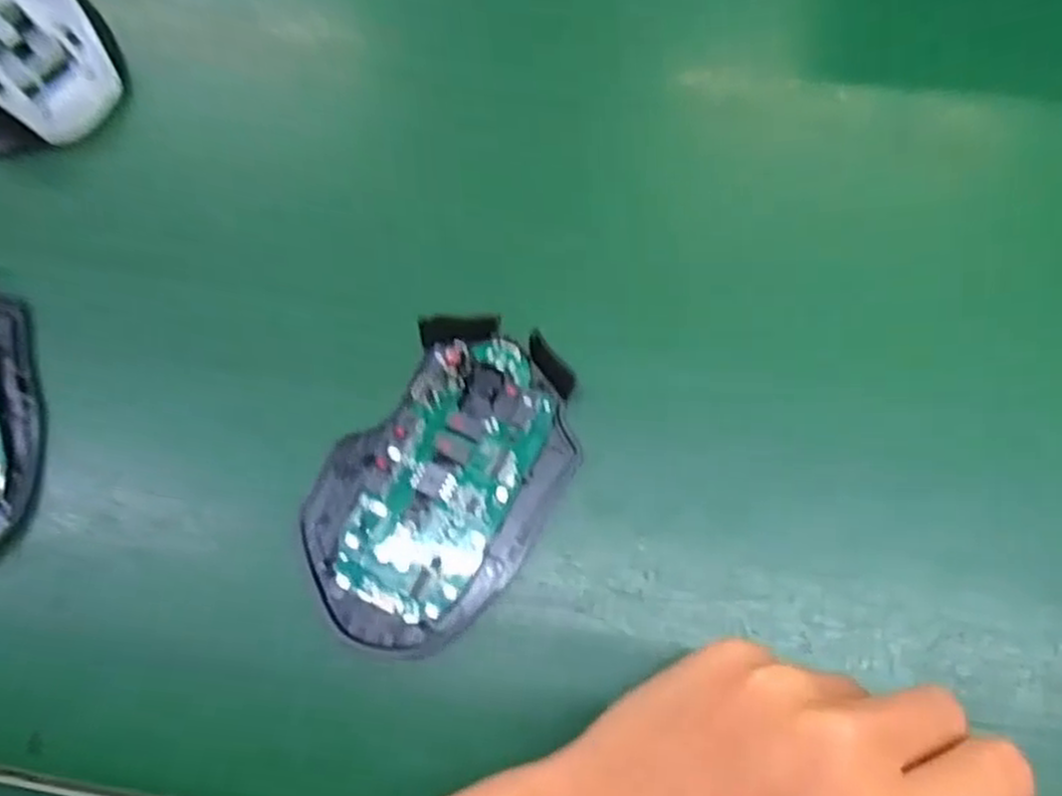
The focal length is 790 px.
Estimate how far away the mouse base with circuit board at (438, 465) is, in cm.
26.7
